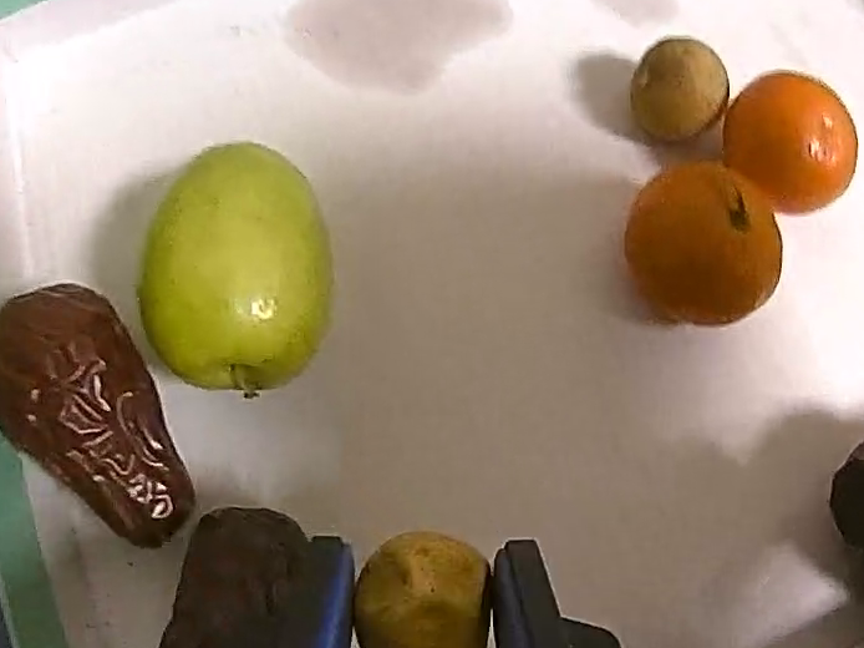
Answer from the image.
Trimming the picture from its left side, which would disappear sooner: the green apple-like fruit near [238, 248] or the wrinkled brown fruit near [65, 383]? the wrinkled brown fruit
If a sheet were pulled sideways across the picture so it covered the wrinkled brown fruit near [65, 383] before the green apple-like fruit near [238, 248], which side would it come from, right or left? left
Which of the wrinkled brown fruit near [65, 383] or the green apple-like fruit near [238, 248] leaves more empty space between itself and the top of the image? the wrinkled brown fruit
